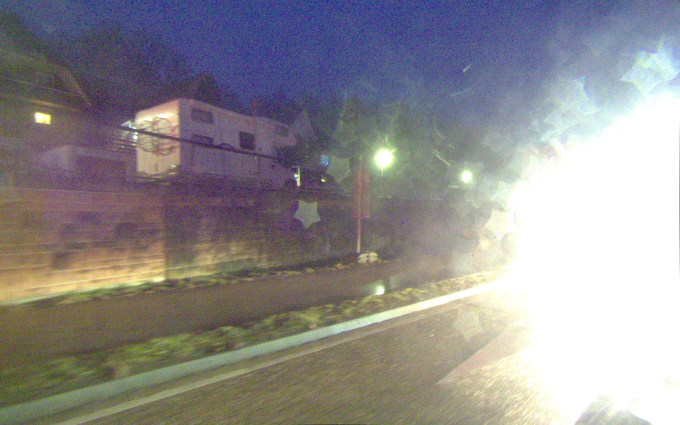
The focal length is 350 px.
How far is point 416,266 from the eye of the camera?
8858 millimetres

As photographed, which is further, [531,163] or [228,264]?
[531,163]

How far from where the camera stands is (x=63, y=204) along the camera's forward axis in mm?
5560

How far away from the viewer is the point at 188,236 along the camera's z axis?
7.52 metres

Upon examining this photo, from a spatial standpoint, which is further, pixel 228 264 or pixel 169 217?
pixel 228 264

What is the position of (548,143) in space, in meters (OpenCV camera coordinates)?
(12.46, -3.67, 20.59)

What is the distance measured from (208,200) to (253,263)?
1953 mm

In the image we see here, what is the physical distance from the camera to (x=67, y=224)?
558cm

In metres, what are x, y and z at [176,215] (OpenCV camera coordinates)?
(-3.28, 0.14, 7.26)

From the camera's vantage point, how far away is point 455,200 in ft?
92.4

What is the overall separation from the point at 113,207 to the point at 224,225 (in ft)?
8.18

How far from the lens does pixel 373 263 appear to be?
9255 mm

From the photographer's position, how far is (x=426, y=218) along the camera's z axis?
2166 centimetres

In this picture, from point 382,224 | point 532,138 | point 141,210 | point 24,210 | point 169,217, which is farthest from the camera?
point 532,138

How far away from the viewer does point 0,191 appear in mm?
4890

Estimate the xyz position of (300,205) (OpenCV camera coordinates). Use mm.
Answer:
(-1090, -98, 10962)

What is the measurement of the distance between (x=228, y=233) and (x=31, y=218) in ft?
12.3

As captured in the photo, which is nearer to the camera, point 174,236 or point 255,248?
point 174,236

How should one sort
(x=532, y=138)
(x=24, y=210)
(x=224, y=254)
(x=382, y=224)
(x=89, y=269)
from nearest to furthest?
1. (x=24, y=210)
2. (x=89, y=269)
3. (x=224, y=254)
4. (x=382, y=224)
5. (x=532, y=138)

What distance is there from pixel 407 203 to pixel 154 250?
14.6m

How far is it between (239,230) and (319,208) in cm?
377

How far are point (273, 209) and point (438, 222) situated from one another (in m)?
16.5

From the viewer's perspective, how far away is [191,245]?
7.51 m
